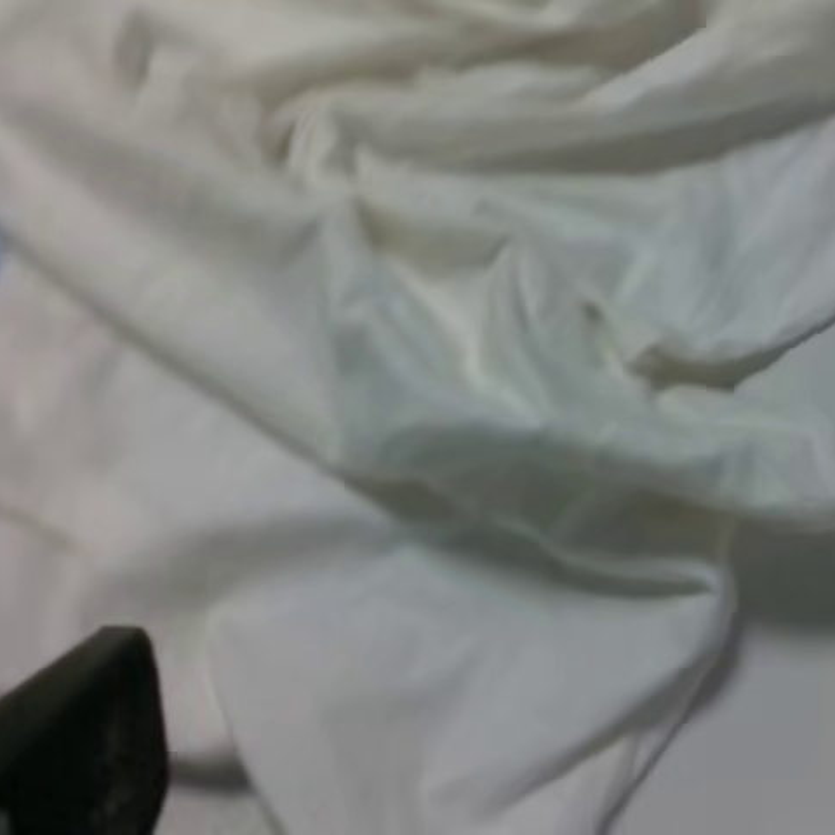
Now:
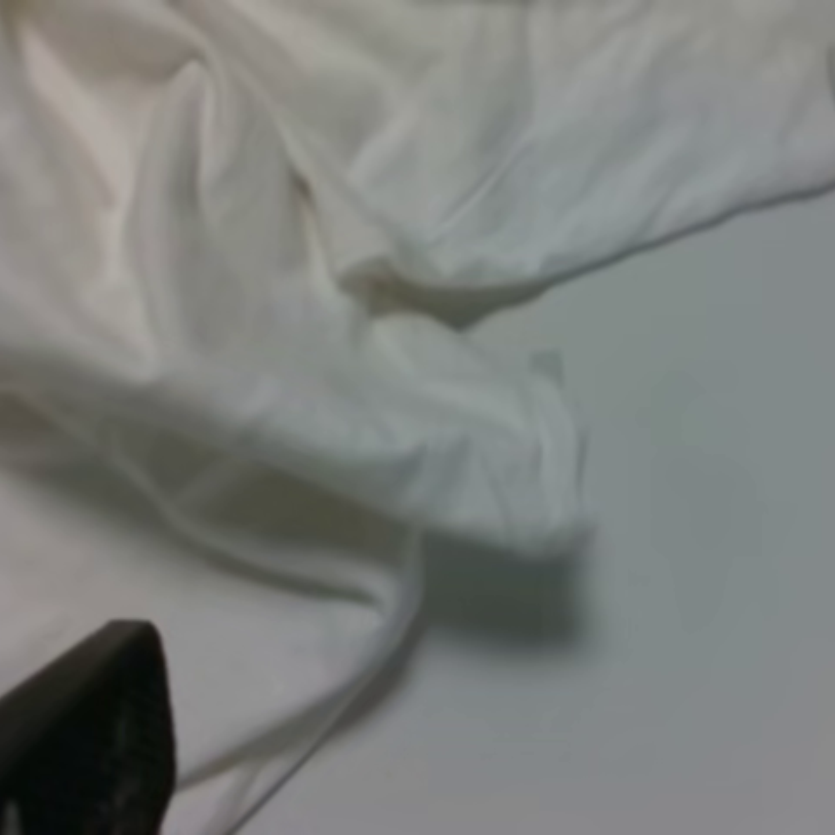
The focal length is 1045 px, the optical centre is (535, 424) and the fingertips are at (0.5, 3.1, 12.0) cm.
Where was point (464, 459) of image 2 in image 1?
[753, 458]
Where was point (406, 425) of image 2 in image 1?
[706, 438]
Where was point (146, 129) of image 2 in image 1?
[484, 297]
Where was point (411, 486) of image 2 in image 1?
[720, 481]
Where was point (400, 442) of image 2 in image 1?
[706, 449]
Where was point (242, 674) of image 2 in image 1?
[614, 662]
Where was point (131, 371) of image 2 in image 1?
[522, 424]
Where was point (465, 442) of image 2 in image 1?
[751, 447]
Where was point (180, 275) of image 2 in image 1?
[534, 369]
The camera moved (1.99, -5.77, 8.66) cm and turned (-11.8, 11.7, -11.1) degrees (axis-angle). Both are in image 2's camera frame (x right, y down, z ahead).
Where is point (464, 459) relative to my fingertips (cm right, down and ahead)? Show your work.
In image 1: (753, 458)
Lens distortion: small
With the camera's turn undone = (753, 458) rotated by (11.8, -11.7, 11.1) degrees = (549, 264)
Shift in y = 264 - 459 = -195 px
Pixels from centre = 264 - 424 = -160 px
Depth = (focal length * move down - pixels from centre * move ahead) / shift = (1045 * (-5.77) - (-160) * 8.66) / (-195) = (-6029.65 - (-1385.6)) / (-195) = -4644.05 / (-195) = 23.8 cm
Right of the camera = (x - centre x) * depth / focal length = (464 - 535) * 23.8 / 1045 = -1.6 cm
Down from the camera = (y - centre y) * depth / focal length = (459 - 424) * 23.8 / 1045 = 0.8 cm
From the fingertips = (right, down, depth) - fingertips = (-1.6, 0.8, 23.8) - (0.5, 3.1, 12.0) = (-2.1, -2.3, 11.8) cm
Between the fingers? no
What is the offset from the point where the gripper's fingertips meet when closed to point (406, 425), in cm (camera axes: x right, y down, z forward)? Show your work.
In image 1: (706, 438)
Lens distortion: small
With the camera's turn undone = (706, 438) rotated by (11.8, -11.7, 11.1) degrees = (508, 234)
Shift in y = 234 - 425 = -191 px
Pixels from centre = 234 - 424 = -190 px
Depth = (focal length * move down - pixels from centre * move ahead) / shift = (1045 * (-5.77) - (-190) * 8.66) / (-191) = (-6029.65 - (-1645.4)) / (-191) = -4384.25 / (-191) = 23.0 cm
Right of the camera = (x - centre x) * depth / focal length = (406 - 535) * 23.0 / 1045 = -2.8 cm
Down from the camera = (y - centre y) * depth / focal length = (425 - 424) * 23.0 / 1045 = 0.0 cm
From the fingertips = (right, down, depth) - fingertips = (-2.8, 0.0, 23.0) - (0.5, 3.1, 12.0) = (-3.3, -3.1, 11.0) cm
Between the fingers? no
